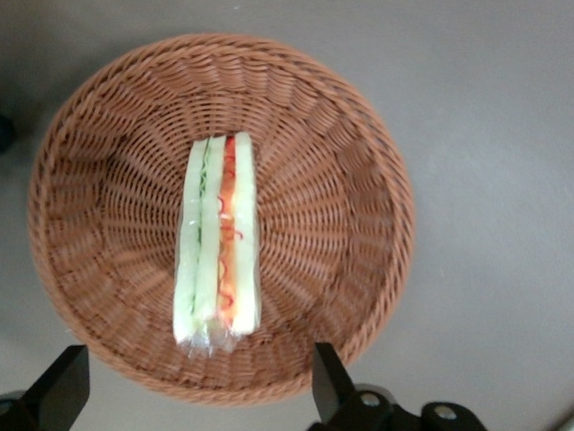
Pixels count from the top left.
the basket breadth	286 millimetres
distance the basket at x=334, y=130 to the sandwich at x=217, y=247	127 millimetres
